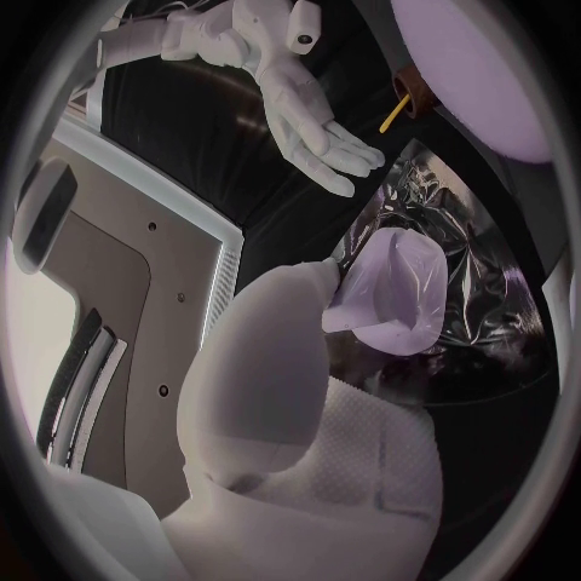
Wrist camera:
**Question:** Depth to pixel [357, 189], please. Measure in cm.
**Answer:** About 72.1 cm.

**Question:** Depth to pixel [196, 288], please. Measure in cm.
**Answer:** About 121.1 cm.

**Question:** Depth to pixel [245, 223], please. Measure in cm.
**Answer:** About 155.3 cm.

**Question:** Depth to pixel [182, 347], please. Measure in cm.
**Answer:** About 105.9 cm.

